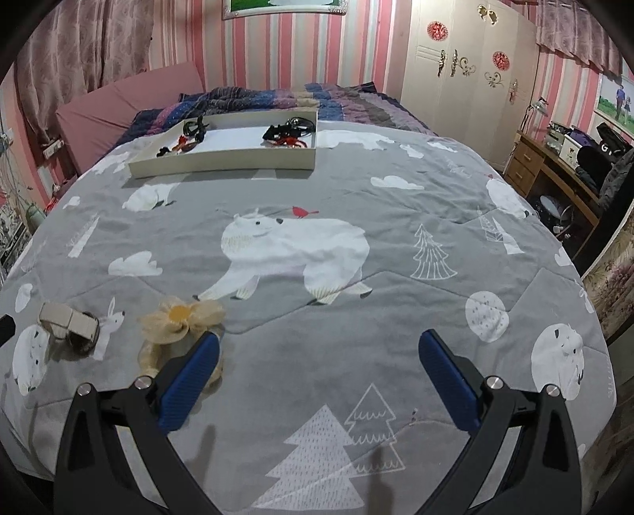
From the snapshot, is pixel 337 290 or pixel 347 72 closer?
pixel 337 290

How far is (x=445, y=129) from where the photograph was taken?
2028mm

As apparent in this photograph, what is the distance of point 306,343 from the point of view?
0.171 m

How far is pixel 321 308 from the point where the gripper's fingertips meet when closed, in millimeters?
63

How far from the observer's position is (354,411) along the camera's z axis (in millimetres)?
138

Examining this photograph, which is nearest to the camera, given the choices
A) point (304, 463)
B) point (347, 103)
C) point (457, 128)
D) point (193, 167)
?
point (304, 463)

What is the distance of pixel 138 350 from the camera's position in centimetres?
15.0

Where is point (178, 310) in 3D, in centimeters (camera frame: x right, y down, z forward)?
(-10.3, 3.7, 15.7)

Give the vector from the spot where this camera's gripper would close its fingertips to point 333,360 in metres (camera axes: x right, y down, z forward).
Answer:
(0.010, 0.034, 0.034)

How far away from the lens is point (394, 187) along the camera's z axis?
1.063 feet

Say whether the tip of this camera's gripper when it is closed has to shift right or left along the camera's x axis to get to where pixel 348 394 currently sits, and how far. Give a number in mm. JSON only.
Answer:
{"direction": "right", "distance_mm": 20}

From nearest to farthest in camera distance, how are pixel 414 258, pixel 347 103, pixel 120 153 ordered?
pixel 414 258 < pixel 120 153 < pixel 347 103

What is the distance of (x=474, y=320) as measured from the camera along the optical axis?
185mm

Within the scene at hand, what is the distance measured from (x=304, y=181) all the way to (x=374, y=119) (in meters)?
1.249

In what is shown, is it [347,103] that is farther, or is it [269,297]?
[347,103]

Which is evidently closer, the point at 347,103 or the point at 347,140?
the point at 347,140

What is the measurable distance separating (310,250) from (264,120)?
1.360 ft

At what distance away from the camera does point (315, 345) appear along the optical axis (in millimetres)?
171

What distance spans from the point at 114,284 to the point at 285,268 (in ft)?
0.615

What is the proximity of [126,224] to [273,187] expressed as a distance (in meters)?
0.211

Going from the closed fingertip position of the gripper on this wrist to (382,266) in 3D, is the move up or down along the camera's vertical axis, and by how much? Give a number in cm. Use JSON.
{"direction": "up", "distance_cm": 3.1}

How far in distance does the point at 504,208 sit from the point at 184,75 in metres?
3.033

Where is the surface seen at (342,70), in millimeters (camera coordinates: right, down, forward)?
(291, -2168, 2154)

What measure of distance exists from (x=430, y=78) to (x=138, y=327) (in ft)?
8.651

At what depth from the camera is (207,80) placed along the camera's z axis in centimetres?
216.0

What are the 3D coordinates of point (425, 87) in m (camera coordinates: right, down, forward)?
(1.037, -1.661, 1.738)

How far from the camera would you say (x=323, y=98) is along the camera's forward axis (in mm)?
1700
